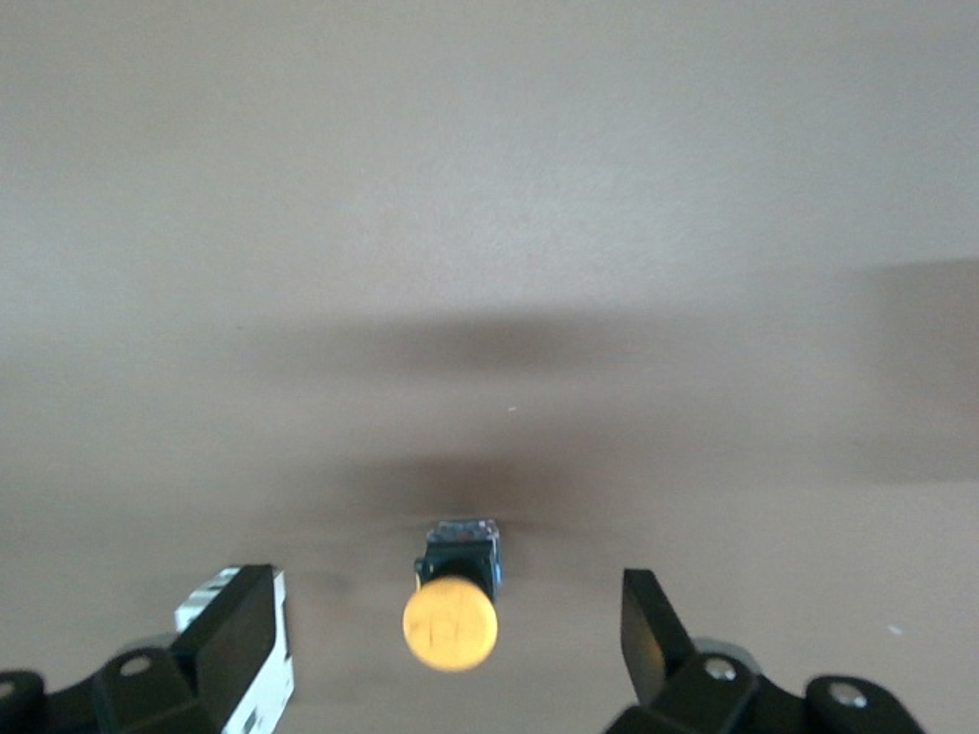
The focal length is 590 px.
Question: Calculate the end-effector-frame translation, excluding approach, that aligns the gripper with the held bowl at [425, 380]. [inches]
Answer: Not in this picture

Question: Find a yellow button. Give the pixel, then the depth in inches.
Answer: [452, 620], 9.4 inches

